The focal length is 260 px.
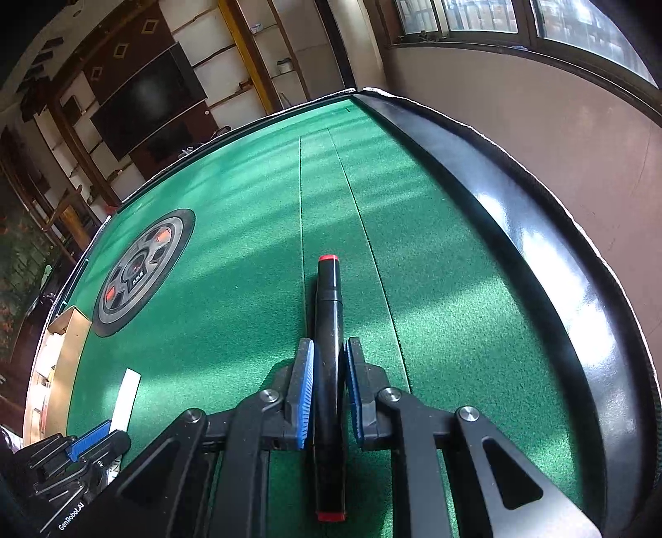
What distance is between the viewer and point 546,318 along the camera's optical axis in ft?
0.336

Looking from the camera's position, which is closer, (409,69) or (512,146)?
(512,146)

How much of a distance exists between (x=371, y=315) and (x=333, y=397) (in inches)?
2.12

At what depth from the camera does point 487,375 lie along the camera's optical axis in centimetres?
10.1

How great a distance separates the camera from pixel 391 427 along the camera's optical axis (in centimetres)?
6.7

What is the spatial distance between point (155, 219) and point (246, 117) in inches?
85.37

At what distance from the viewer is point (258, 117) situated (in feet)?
6.469

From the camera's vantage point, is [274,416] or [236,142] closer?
[274,416]

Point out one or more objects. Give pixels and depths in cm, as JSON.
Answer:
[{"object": "black marker", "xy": [329, 323], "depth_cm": 13.0}]

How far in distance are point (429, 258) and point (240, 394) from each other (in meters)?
0.144

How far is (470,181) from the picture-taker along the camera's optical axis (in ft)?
0.591

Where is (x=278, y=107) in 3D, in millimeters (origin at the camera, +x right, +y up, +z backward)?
(-464, 1528, -1869)

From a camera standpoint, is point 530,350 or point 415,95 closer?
point 530,350

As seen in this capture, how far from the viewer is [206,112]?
1.805 metres

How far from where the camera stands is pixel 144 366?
168 mm

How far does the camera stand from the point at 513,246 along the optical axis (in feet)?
0.432

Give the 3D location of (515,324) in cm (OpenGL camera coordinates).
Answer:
(10.0, -2.5, -11.0)

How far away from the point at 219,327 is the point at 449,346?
0.151m
